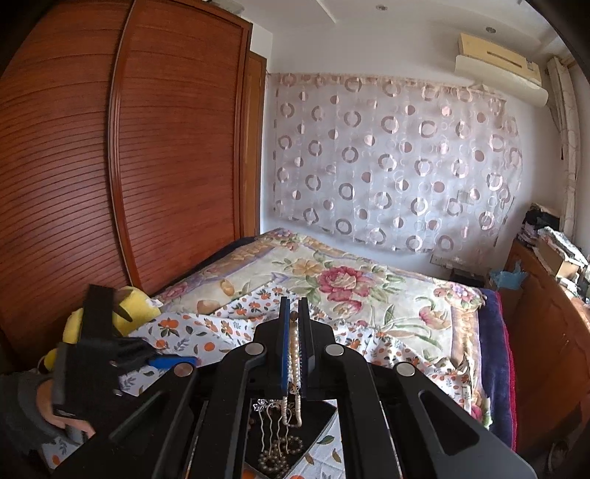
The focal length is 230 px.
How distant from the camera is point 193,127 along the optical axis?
859 mm

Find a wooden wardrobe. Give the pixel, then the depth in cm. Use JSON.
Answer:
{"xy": [111, 165], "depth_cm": 57.5}

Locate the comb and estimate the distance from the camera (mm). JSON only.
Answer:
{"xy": [273, 427], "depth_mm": 240}

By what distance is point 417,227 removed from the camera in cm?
170.4

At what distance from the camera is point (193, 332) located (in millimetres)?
400

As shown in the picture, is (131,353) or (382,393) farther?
(131,353)

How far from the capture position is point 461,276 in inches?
60.43

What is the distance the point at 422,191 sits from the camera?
1.579m

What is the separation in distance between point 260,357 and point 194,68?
116.1 centimetres

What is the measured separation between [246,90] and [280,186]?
1.201 meters

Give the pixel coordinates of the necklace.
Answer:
[294,350]

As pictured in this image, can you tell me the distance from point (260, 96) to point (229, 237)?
1.506 meters

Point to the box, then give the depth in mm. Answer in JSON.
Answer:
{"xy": [325, 413], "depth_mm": 230}

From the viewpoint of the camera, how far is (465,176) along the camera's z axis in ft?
4.400

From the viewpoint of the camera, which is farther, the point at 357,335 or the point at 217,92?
the point at 217,92

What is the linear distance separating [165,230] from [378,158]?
5.306ft

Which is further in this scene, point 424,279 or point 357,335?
point 424,279

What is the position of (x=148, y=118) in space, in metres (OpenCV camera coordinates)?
(-0.570, -0.510, 0.647)

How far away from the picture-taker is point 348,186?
187.8 centimetres

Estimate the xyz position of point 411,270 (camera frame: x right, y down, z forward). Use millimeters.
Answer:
(1054, 194, 1841)

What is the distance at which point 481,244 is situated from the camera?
55.89 inches
